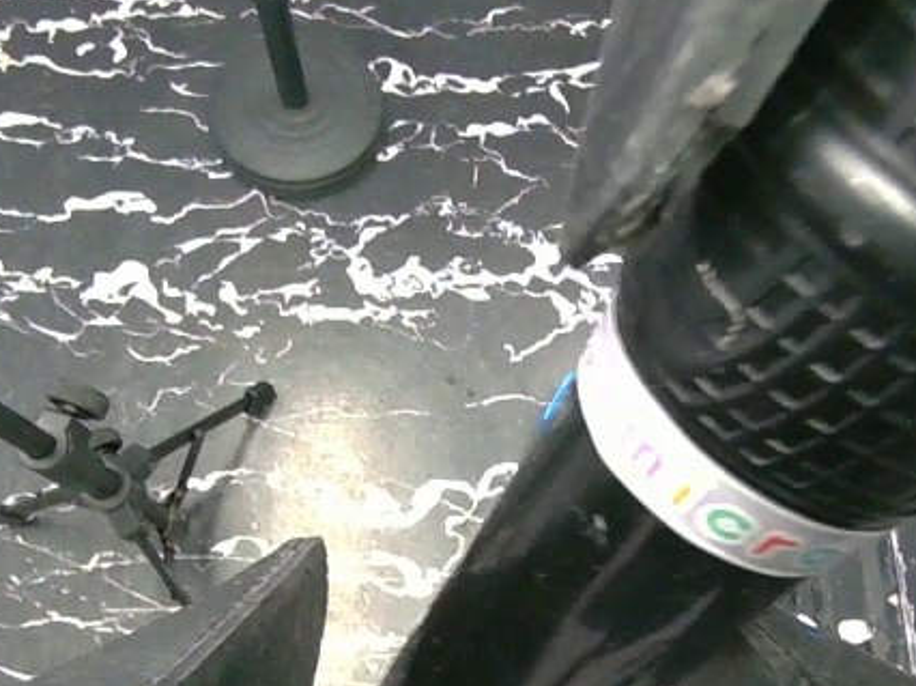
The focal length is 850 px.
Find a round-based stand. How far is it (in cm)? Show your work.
Location: (306, 151)
Edges: (211, 111), (381, 111)
Apparent size = 381 − 211 = 170 px
Real size ≈ 10.3 cm
Distance from the camera = focal length × real size / apparent size = 850 × 10.3 / 170 = 51.5 cm
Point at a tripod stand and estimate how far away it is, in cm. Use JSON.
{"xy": [99, 474], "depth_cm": 34.2}
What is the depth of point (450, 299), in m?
0.507
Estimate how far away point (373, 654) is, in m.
0.453
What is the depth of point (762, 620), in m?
0.105
